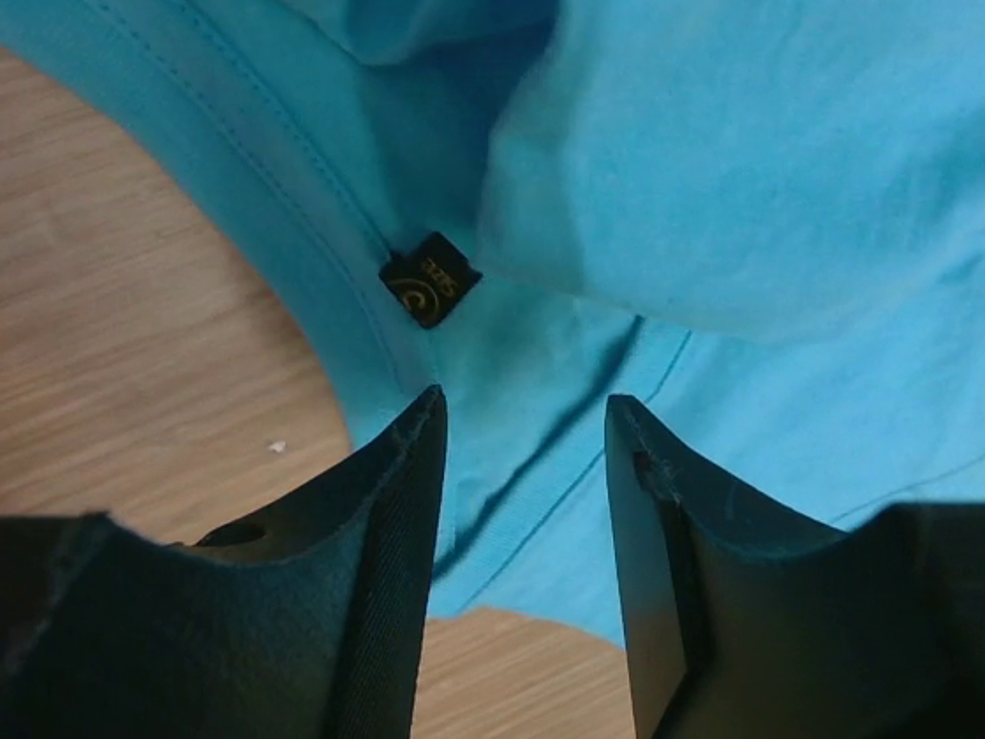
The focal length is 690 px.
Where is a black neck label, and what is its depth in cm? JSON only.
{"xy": [427, 281], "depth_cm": 12.8}
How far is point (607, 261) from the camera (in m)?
0.13
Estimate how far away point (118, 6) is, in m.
0.10
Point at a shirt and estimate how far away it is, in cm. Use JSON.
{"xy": [774, 157], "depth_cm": 12.7}
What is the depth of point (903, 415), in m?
0.23
